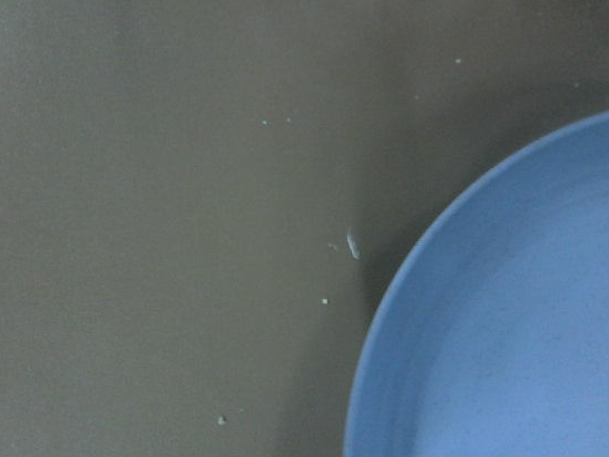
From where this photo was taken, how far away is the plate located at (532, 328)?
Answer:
Roughly 6.9 in
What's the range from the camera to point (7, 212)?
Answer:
Roughly 6.9 in
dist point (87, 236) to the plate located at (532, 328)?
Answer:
Roughly 6.0 in
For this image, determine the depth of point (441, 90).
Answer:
Roughly 6.9 in
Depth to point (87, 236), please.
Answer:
Roughly 6.9 in
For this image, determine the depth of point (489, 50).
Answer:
Roughly 6.9 in
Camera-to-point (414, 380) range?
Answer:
Roughly 6.9 in
